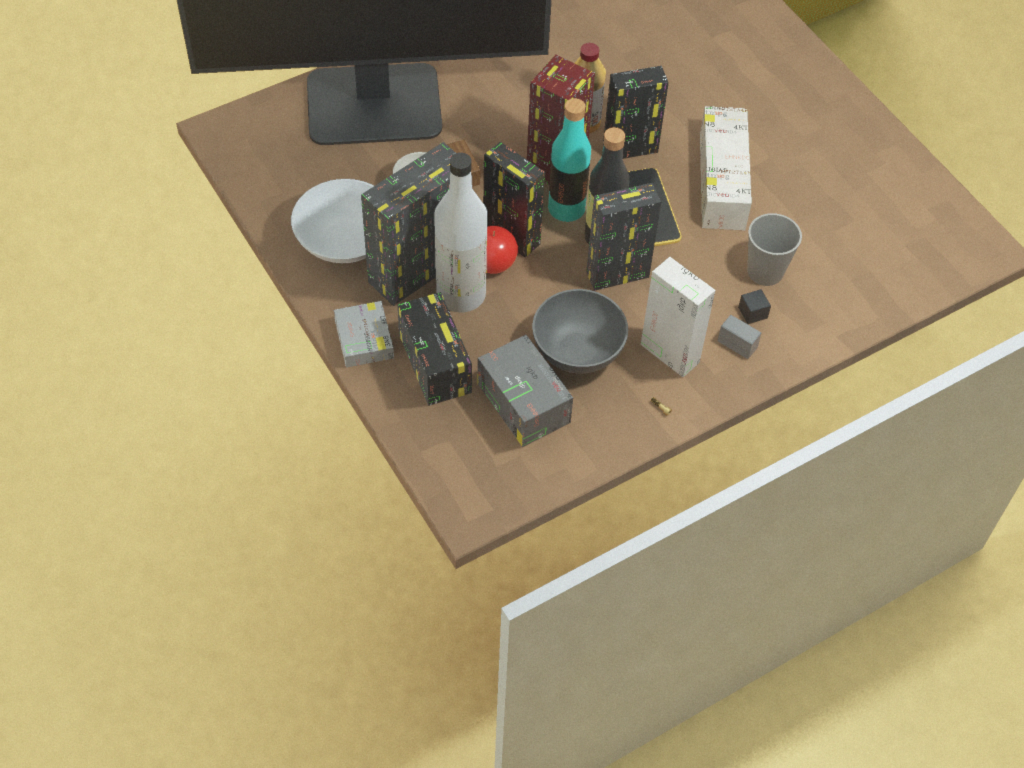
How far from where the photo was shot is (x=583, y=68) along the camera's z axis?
7.858ft

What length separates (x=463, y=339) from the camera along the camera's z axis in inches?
93.02

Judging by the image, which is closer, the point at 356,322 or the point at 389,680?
the point at 356,322

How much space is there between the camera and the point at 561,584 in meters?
2.020

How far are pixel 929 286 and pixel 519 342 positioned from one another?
2.185 ft

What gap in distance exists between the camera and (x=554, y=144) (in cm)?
239.0

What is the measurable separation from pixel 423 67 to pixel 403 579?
0.945 metres

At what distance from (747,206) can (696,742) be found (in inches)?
38.11

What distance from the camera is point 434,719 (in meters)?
2.783

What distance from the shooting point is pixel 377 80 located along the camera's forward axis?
258.6cm

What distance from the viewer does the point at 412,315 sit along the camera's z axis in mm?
2288

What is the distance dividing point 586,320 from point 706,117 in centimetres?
42.5

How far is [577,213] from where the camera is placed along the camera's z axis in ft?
8.155

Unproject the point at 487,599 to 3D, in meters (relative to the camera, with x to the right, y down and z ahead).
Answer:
(-0.046, 0.401, 2.916)

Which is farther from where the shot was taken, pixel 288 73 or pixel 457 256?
pixel 288 73

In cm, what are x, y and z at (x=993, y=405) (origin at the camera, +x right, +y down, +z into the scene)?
(73.1, 3.3, 238.0)
